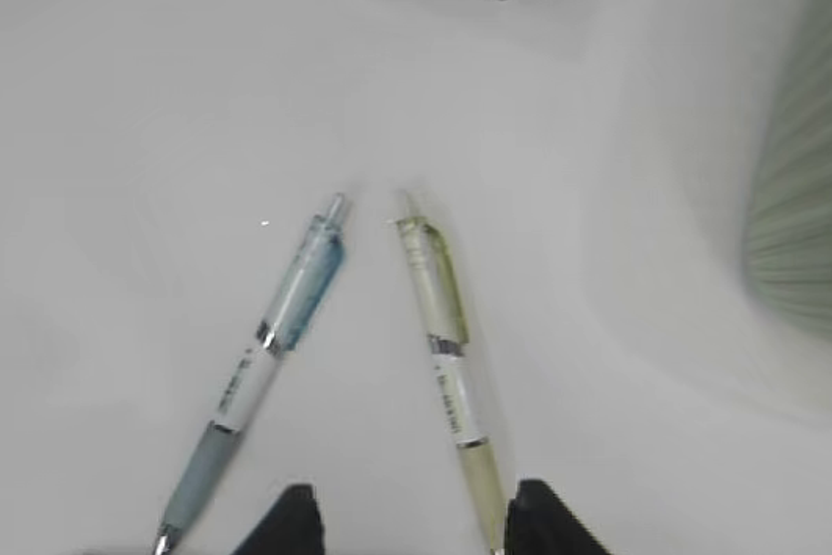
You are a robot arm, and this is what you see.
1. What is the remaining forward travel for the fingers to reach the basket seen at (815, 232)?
Estimated 9.8 cm.
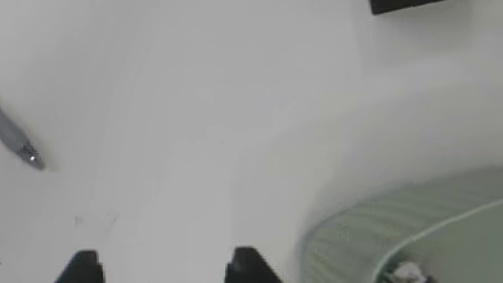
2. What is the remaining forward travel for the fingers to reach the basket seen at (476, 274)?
Estimated 21.7 cm.
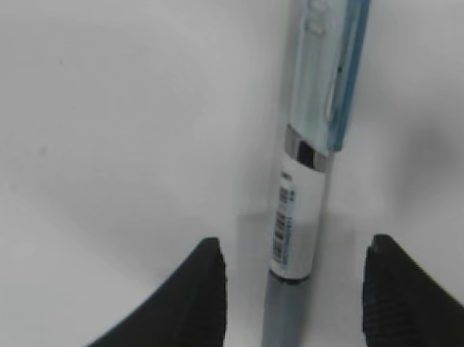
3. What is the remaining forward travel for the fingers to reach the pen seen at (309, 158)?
Estimated 0.9 cm.
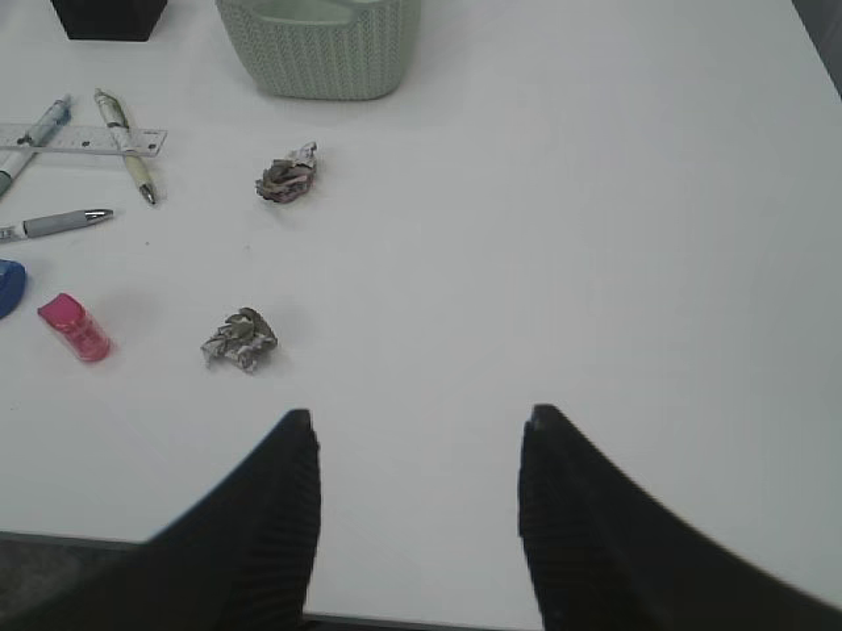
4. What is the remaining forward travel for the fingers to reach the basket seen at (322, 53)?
Estimated 41.0 cm.
